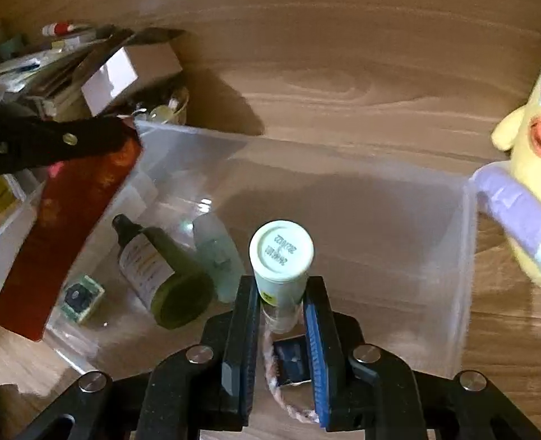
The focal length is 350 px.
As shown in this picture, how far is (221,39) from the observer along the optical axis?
0.282 metres

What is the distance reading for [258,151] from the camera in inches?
8.14

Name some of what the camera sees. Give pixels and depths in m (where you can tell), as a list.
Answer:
- green dropper bottle (157, 265): 0.184 m
- clear bottle (219, 251)
- small pale-green tube (281, 259): 0.087 m
- envelope (70, 223): 0.153 m
- small patterned square packet (79, 296): 0.211 m

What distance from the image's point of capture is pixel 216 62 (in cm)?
30.1

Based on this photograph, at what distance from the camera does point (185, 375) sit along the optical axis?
0.230 feet

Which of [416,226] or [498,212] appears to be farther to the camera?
[416,226]

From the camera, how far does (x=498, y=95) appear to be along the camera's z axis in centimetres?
22.5

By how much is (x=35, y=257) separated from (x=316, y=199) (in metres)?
0.167

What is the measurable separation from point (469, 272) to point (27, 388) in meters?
0.276

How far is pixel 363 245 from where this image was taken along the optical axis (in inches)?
8.92

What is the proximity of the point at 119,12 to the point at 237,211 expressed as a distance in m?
0.248

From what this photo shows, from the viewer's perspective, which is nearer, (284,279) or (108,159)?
(284,279)

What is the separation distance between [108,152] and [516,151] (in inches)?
9.35

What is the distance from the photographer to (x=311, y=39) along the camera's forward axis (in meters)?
0.255

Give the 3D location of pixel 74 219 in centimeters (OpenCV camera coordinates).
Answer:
(-9.8, 0.1, 15.4)

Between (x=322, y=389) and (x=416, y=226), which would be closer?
(x=322, y=389)

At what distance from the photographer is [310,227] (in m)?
0.237

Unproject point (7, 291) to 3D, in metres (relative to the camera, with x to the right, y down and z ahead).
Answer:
(-0.131, 0.038, 0.134)
